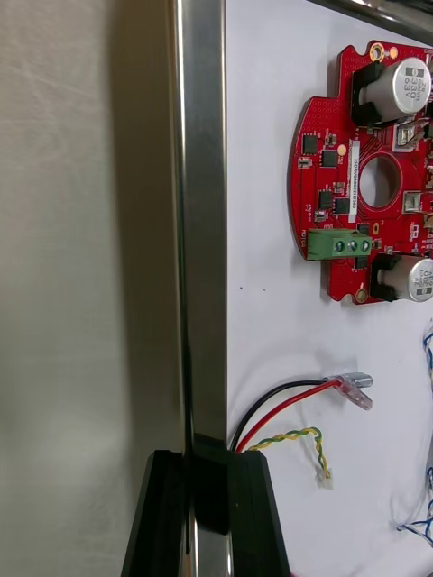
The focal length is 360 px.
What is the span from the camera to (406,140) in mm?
148

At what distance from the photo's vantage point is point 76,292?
104 mm

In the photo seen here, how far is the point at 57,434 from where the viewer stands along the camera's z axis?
0.11m

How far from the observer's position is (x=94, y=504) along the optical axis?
118 mm

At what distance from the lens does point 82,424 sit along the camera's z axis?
111mm

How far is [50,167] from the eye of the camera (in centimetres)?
9.5

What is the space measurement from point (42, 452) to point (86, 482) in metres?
0.02

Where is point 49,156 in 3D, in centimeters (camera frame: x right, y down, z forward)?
(-4.3, -3.5, 9.4)

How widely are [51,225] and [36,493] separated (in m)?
0.08

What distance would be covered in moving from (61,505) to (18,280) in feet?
0.24

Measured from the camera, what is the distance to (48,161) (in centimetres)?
9.4

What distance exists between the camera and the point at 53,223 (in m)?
0.10

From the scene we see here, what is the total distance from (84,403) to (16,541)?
1.81 inches

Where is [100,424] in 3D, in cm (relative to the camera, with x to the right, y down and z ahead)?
(-3.5, 4.4, 11.4)

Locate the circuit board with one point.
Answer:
[361,180]
